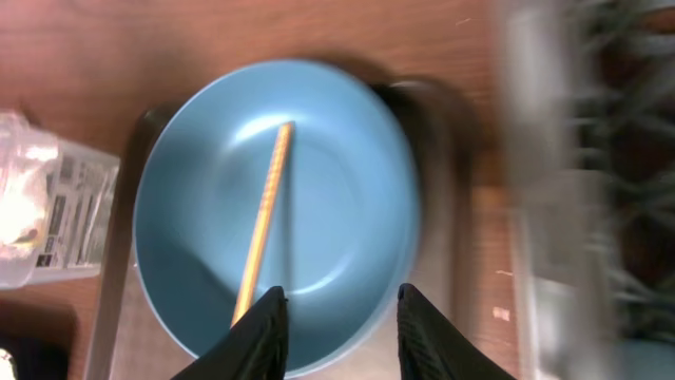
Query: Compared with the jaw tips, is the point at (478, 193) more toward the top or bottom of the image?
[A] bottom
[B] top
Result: B
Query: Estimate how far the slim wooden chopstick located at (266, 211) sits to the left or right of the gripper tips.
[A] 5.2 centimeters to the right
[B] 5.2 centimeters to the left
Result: B
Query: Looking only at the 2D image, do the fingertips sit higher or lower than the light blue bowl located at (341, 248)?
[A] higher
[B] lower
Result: B
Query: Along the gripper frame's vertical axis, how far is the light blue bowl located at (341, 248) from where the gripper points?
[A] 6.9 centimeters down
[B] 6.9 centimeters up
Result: A
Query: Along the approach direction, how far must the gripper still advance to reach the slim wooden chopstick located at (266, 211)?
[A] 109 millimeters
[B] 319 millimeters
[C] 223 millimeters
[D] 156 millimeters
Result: D
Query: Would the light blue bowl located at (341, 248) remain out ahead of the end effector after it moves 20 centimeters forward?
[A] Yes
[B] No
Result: B
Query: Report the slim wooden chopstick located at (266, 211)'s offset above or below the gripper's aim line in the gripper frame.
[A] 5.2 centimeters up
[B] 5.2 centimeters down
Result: B
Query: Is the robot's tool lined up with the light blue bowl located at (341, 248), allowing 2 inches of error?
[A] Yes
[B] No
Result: B
